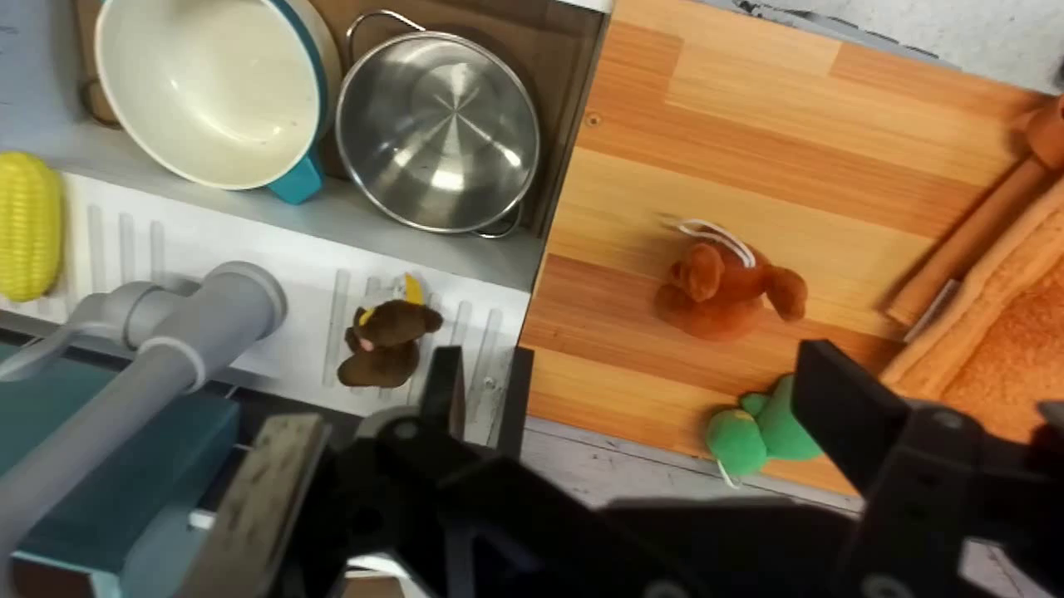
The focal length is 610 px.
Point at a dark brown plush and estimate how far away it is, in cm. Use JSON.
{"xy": [385, 341], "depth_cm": 32.0}
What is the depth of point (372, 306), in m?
0.36
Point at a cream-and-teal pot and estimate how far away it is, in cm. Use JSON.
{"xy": [215, 92], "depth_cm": 39.6}
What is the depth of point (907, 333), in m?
0.33
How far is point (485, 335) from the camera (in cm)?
35.9
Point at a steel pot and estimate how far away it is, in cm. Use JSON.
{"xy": [440, 132], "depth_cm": 38.9}
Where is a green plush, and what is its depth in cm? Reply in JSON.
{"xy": [765, 437], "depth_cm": 34.7}
